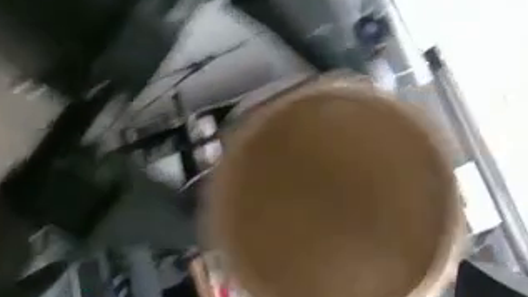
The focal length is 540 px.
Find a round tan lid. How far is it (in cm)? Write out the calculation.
Pixel: (333, 211)
Opposite edges: (233, 284), (437, 131)
Apparent size = √((437 - 233)² + (284 - 131)²) = 255 px
Actual size ≈ 5.8 cm
Depth = focal length × actual size / apparent size = 540 × 5.8 / 255 = 12.3 cm
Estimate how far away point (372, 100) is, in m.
0.118
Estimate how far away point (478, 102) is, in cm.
369.7
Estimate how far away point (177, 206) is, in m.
0.166
